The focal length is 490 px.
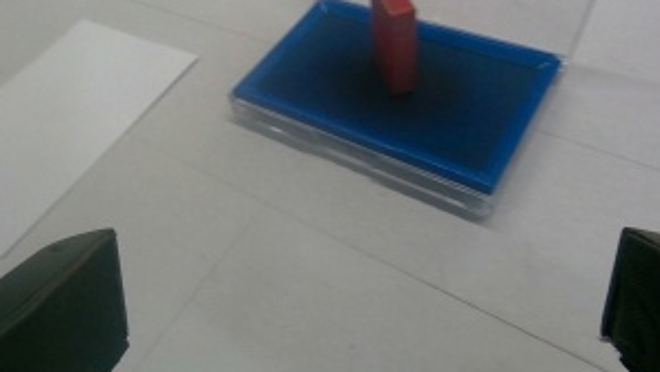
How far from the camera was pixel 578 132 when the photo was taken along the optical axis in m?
0.220

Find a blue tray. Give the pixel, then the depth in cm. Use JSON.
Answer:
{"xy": [469, 116], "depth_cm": 21.4}

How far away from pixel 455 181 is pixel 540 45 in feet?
0.353

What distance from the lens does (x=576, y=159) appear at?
0.212 meters

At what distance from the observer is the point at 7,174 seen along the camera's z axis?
252mm

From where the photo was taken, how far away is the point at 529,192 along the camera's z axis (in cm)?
20.5

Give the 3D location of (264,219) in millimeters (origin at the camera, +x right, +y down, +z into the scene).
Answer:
(-29, 15, 214)

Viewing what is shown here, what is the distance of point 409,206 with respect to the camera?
20.8 cm

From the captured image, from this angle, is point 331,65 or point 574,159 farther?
point 331,65

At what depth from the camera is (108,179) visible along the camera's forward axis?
0.240 metres

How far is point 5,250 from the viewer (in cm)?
22.3

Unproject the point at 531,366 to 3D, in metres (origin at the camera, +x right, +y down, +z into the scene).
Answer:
(0.069, 0.062, 0.164)

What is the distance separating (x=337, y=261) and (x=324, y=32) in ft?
0.424

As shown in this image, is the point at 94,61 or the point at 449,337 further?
the point at 94,61

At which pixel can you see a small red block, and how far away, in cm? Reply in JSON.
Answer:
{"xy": [393, 27], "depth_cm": 19.5}

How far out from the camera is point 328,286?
0.191 meters

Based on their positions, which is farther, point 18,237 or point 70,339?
point 18,237

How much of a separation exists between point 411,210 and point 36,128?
0.214m

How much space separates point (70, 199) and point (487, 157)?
197 millimetres
